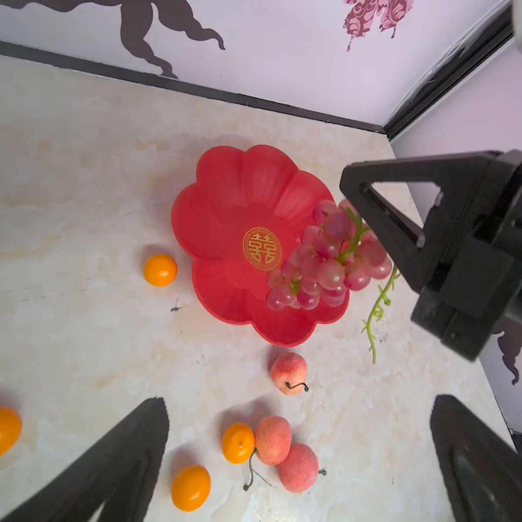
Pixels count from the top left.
Sideways direction for the peach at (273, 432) to reach alignment with the gripper, in image terms: right.
The peach is the target; the vertical direction the red flower-shaped fruit bowl at (242, 216) needs to travel in the image is down.
In image coordinates, the red flower-shaped fruit bowl at (242, 216) lies on the following side of the gripper: left.
